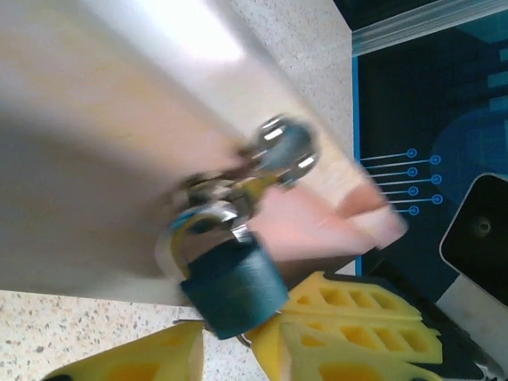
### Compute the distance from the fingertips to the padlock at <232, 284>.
Estimated at 0.8 inches.

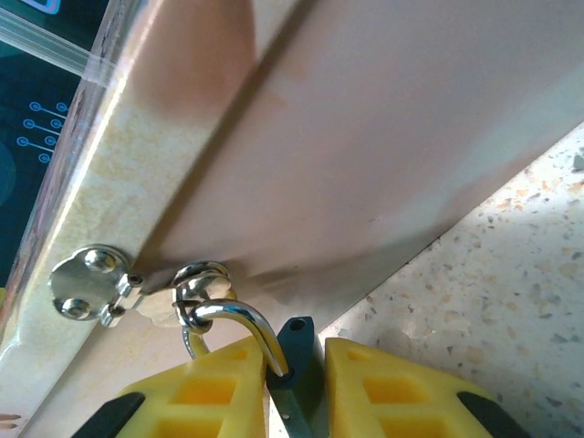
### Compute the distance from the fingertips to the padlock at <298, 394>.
Estimated at 0.5 inches.

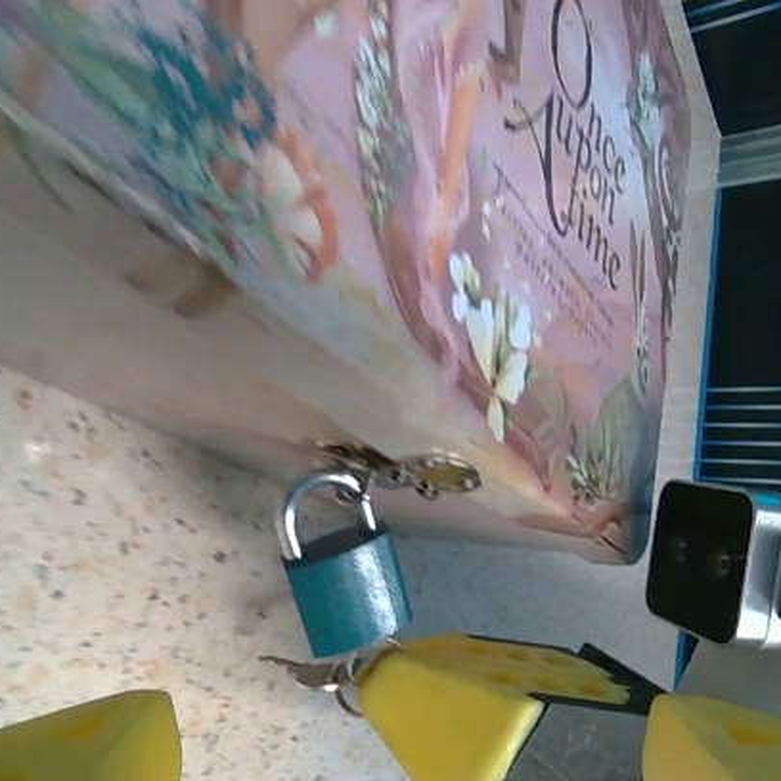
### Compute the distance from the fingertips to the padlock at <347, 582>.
Estimated at 2.7 inches.

